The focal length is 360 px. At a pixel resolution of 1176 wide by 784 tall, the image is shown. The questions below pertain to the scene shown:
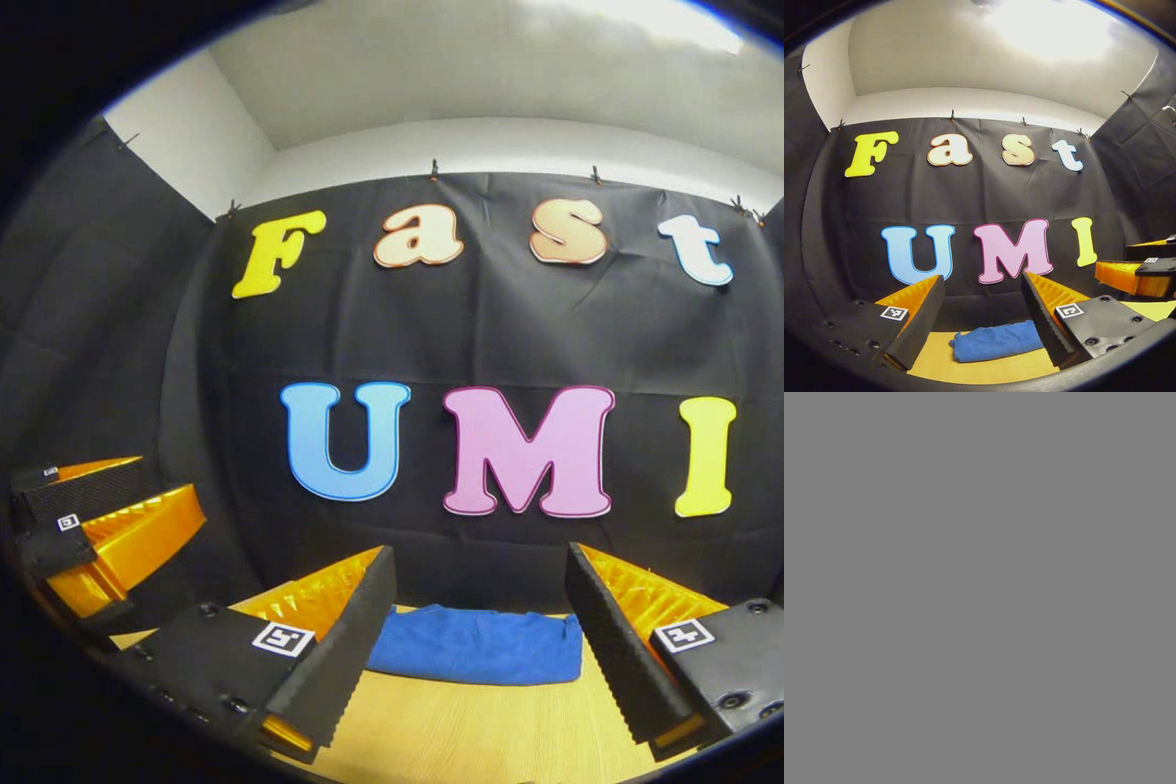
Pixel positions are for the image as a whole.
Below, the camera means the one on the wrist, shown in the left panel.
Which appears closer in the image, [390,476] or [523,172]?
[390,476]

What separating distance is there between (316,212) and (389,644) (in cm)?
131.2

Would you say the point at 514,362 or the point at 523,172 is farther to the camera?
the point at 523,172

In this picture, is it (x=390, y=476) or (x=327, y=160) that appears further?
(x=327, y=160)

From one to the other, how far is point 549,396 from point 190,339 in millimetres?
971

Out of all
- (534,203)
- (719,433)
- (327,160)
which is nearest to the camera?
(719,433)

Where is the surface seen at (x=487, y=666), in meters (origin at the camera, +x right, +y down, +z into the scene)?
(0.131, 0.575, 0.438)

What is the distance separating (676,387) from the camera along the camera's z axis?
61.0 cm

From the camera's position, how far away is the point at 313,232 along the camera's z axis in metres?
0.960

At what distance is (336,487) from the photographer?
852 mm

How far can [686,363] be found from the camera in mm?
611

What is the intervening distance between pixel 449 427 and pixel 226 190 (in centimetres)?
118.4

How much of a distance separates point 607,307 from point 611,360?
0.156 meters

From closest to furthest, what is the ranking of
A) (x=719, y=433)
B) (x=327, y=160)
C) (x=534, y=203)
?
(x=719, y=433), (x=534, y=203), (x=327, y=160)

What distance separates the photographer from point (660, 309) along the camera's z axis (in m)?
0.657

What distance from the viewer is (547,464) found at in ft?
2.209

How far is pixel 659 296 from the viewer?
0.663 meters

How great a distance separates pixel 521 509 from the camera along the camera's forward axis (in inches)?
26.84

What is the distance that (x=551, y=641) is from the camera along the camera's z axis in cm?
48.4

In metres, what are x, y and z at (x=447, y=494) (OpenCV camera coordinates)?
(0.118, 0.267, 0.759)

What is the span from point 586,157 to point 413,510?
1525mm

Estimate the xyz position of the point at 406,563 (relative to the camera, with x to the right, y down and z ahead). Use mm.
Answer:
(12, 482, 780)

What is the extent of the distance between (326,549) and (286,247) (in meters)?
0.989
